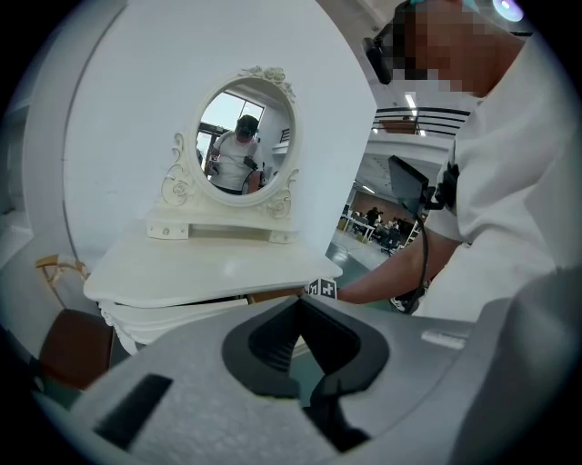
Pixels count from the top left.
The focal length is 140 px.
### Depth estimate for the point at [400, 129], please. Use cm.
252.2 centimeters

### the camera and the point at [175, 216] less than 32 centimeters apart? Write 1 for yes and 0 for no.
0

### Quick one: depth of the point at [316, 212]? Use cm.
108.6 centimeters

